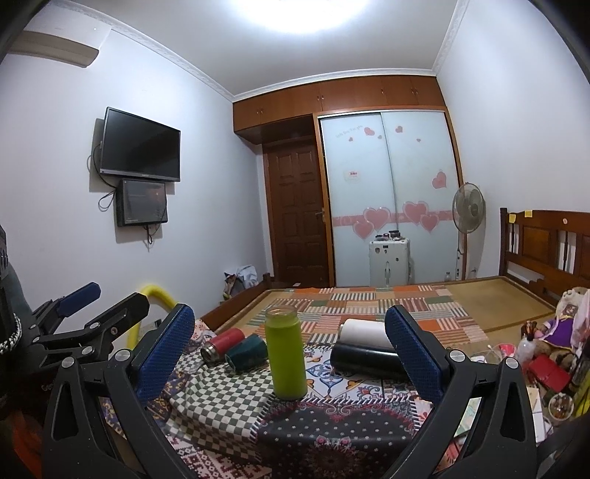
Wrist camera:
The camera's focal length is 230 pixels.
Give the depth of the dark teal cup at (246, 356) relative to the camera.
about 0.461 m
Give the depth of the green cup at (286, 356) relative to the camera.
about 0.349 m
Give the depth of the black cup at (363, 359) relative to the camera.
about 0.393 m
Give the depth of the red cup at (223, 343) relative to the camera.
about 0.518 m
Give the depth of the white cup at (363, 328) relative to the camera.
about 0.470 m
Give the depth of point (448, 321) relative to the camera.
about 0.839 m
